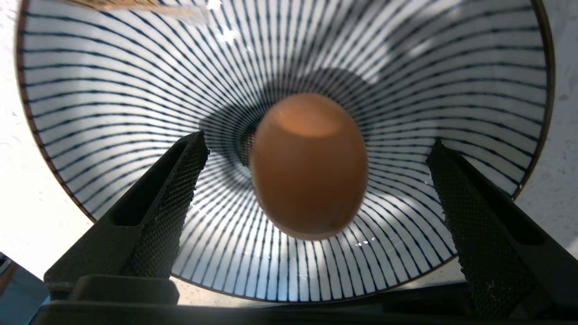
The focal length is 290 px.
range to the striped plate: 10cm
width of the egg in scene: 4cm
